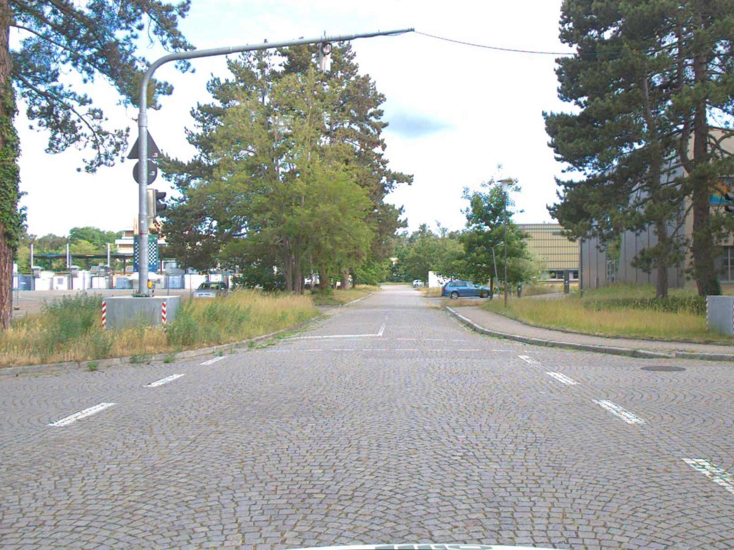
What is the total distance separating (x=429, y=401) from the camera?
357 inches

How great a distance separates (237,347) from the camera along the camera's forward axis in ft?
56.4

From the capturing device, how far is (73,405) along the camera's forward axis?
9231 mm

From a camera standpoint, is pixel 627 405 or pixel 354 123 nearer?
pixel 627 405

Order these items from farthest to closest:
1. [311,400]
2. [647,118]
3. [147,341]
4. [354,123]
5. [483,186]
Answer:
[354,123], [483,186], [647,118], [147,341], [311,400]

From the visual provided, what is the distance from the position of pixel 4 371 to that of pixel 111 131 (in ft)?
40.5

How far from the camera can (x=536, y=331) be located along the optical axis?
2095 cm

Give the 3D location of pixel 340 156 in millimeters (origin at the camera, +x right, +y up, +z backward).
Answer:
(-1894, 8207, -53597)

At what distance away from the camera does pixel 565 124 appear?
114 ft

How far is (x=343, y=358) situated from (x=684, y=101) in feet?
64.2

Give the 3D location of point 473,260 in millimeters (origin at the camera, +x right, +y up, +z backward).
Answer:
(6073, 822, -42146)

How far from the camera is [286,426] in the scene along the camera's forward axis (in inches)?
307

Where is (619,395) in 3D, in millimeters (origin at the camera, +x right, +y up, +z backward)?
(3170, -1444, -9210)

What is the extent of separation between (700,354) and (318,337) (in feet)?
31.6

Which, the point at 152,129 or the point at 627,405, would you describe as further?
the point at 152,129

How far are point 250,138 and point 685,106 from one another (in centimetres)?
2652

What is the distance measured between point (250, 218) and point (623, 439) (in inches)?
1908

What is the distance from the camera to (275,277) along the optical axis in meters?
48.7

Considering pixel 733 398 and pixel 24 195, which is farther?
pixel 24 195

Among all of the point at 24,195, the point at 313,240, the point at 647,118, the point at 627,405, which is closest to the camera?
the point at 627,405

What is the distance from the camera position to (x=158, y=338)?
15.6m

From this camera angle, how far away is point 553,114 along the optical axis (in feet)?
116

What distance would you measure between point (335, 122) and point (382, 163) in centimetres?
492
